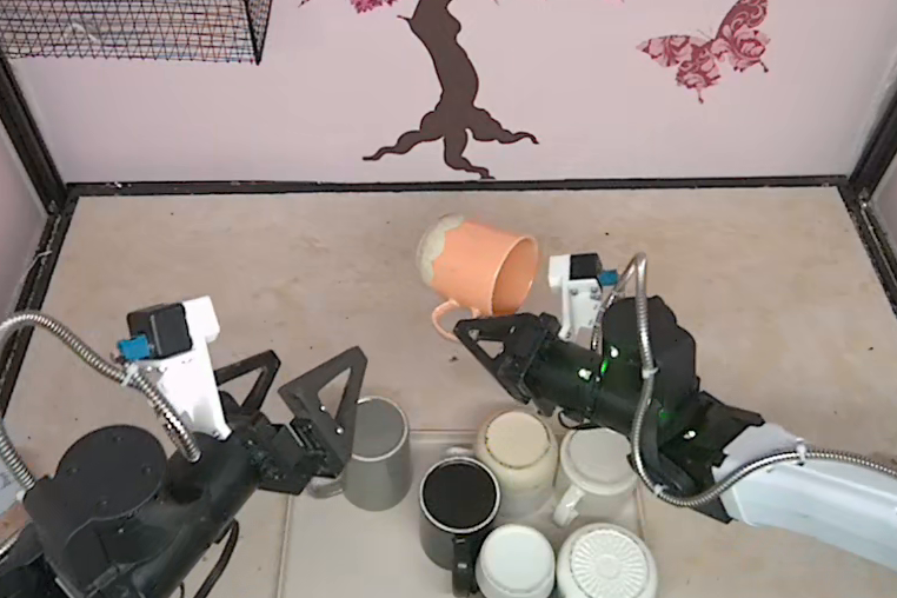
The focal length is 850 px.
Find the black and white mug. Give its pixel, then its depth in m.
(516, 571), 0.787 m
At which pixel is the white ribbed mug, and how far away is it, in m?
(608, 571), 0.798 m
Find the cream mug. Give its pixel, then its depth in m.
(522, 444), 0.875 m
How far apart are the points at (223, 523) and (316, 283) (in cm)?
61.4
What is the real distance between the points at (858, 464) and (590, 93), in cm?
73.6
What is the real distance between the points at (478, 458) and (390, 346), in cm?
24.4
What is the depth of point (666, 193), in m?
1.23
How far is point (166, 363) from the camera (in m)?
0.53
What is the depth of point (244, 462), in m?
0.55
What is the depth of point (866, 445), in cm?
98.0
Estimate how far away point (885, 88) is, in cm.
118.6
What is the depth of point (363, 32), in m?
1.10
